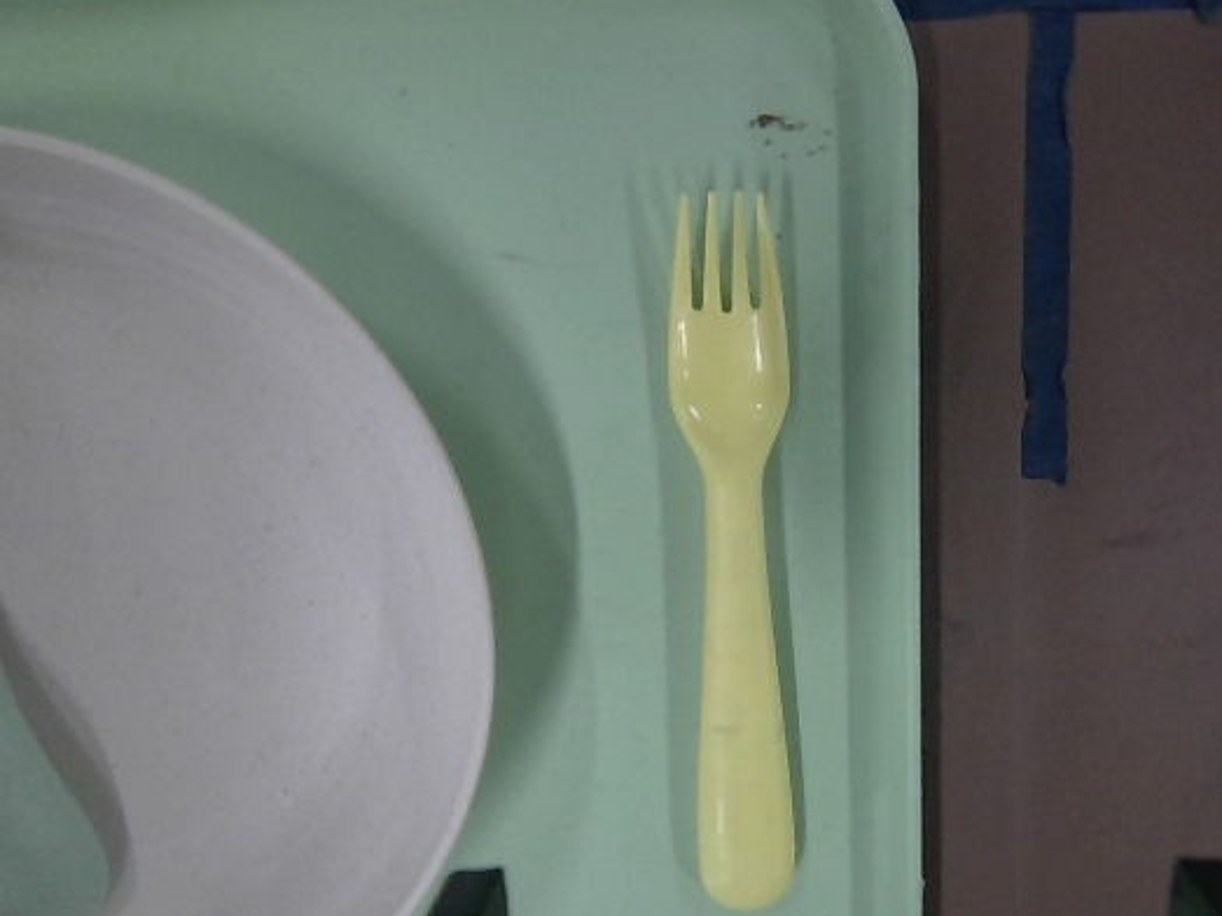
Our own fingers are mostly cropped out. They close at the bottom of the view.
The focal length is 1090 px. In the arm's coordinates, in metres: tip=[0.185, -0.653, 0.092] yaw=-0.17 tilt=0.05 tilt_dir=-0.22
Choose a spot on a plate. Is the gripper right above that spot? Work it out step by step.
Plate: at (232, 592)
Going straight down, the gripper lands at: (790, 718)
Gap right in the picture ≈ -0.120 m
Gap up in the picture ≈ 0.034 m
Picture right, in the arm's axes = (cos(yaw), sin(yaw)) = (cos(-0.17), sin(-0.17)) = (0.986, -0.169)
Picture up, in the arm's axes = (-sin(yaw), cos(yaw)) = (0.169, 0.986)
Move = gap right × picture right + gap up × picture up = -0.120 × (0.986, -0.169) + 0.034 × (0.169, 0.986) = (-0.113, 0.054) m
Target = tip + move = (0.185, -0.653) + (-0.113, 0.054) = (0.072, -0.599) m
Distance to move = √((-0.113)² + 0.054²) = 0.125 m
Lined up (within 0.02 m)? 0.125 ≥ 0.02, so no
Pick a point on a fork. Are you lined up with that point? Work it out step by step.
Fork: at (737, 615)
Going straight down, the gripper lands at: (790, 718)
Gap right in the picture ≈ -0.011 m
Gap up in the picture ≈ 0.024 m
Picture right, in the arm's axes = (cos(yaw), sin(yaw)) = (cos(-0.17), sin(-0.17)) = (0.986, -0.169)
Picture up, in the arm's axes = (-sin(yaw), cos(yaw)) = (0.169, 0.986)
Move = gap right × picture right + gap up × picture up = -0.011 × (0.986, -0.169) + 0.024 × (0.169, 0.986) = (-0.007, 0.026) m
Target = tip + move = (0.185, -0.653) + (-0.007, 0.026) = (0.178, -0.627) m
Distance to move = √((-0.007)² + 0.026²) = 0.027 m
Lined up (within 0.02 m)? 0.027 ≥ 0.02, so no
